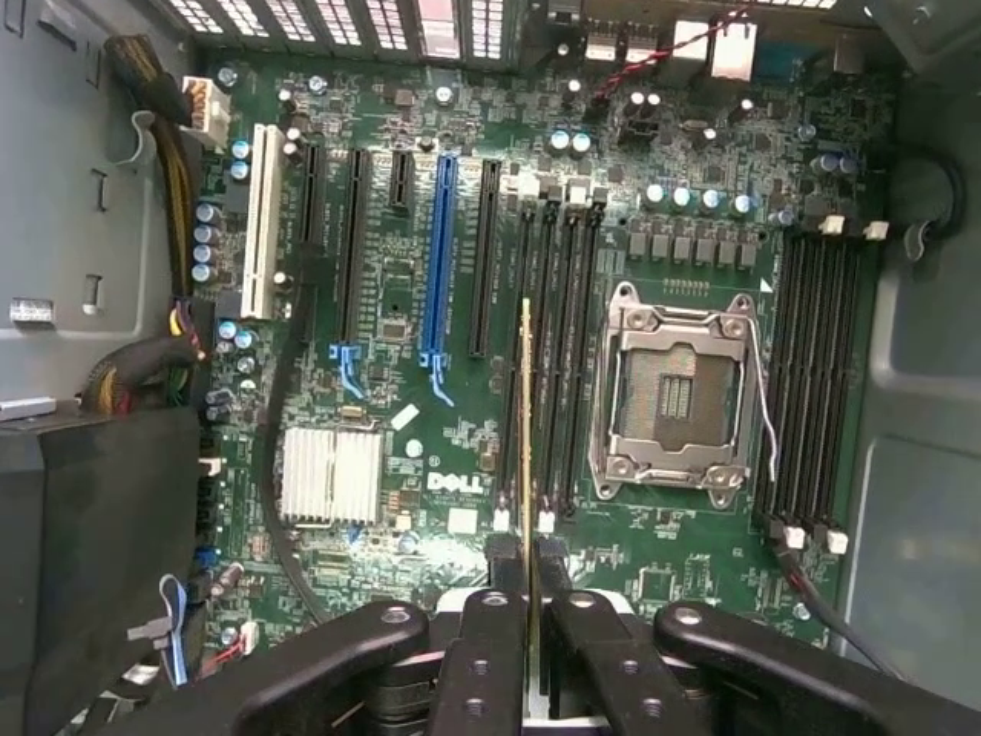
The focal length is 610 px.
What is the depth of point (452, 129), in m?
0.281
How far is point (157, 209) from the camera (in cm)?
26.1
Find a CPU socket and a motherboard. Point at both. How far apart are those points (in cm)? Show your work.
CPU socket: pixel (676, 368), depth ~ 28.4 cm
Motherboard: pixel (468, 195), depth ~ 28.2 cm
Difference across the image ~ 12.7 cm
Depth difference = 28.4 - 28.2 = 0.2 cm
Straight-line distance = sqrt(difference across the image**2 + depth difference**2) = sqrt(12.7**2 + 0.2**2) = 12.7 cm
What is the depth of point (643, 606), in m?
0.293
